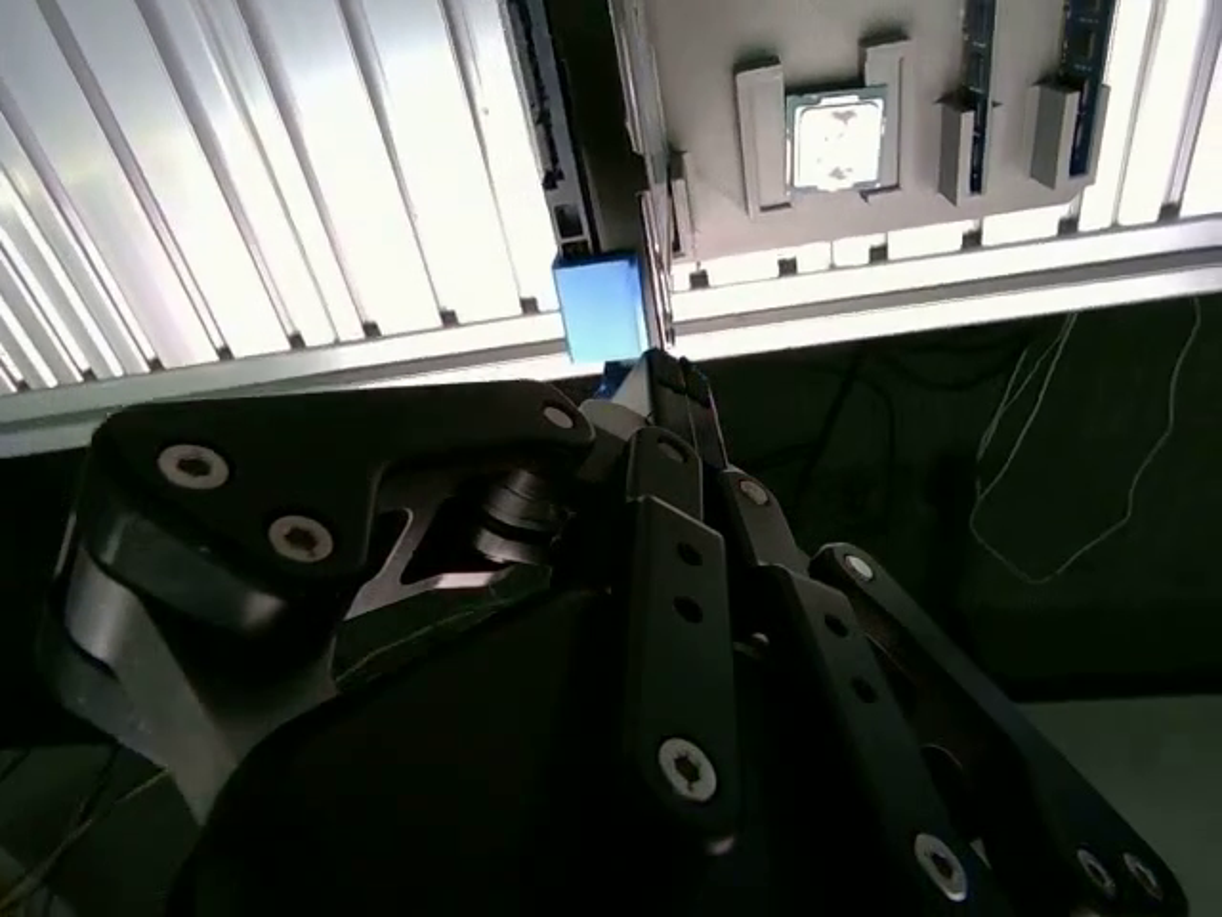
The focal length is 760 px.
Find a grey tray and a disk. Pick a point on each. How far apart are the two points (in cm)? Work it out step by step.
Grey tray: pixel (692, 115), depth ≈ 29.8 cm
Disk: pixel (602, 308), depth ≈ 18.5 cm
Gap in the image plane ≈ 10.5 cm
Depth gap = 29.8 − 18.5 = 11.3 cm
Distance = √(gap in the image plane² + depth gap²) = √(10.5² + 11.3²) = 15.4 cm
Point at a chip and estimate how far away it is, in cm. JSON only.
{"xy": [835, 144], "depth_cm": 29.0}
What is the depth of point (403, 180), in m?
0.327
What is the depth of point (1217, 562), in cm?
149.6
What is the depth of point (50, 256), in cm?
35.5
